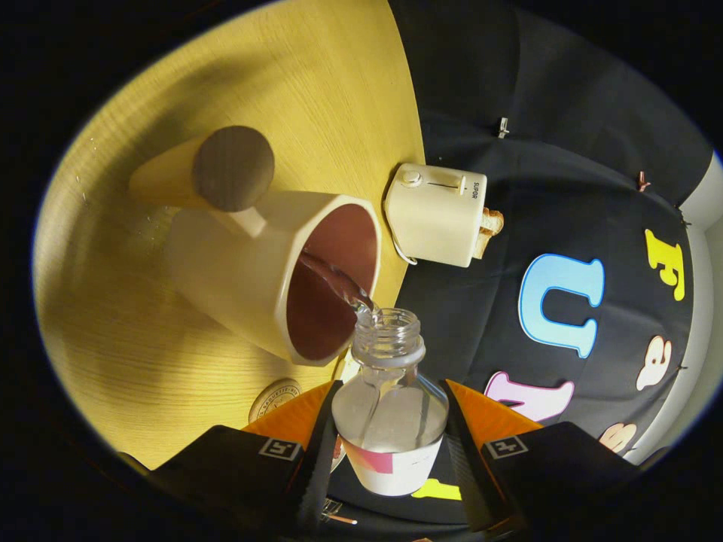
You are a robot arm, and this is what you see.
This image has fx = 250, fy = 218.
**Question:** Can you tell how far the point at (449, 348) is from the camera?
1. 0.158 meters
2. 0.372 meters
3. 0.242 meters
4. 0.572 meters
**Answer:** 4. 0.572 meters

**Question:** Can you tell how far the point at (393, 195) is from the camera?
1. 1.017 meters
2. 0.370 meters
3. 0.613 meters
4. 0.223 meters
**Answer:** 2. 0.370 meters

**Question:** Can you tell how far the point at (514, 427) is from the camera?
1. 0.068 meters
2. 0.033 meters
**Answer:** 1. 0.068 meters

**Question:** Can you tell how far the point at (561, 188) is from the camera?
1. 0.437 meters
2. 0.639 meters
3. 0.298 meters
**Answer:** 2. 0.639 meters

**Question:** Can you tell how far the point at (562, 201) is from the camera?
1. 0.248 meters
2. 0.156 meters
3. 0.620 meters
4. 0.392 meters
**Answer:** 3. 0.620 meters

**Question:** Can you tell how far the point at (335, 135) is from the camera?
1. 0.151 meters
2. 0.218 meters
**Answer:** 2. 0.218 meters

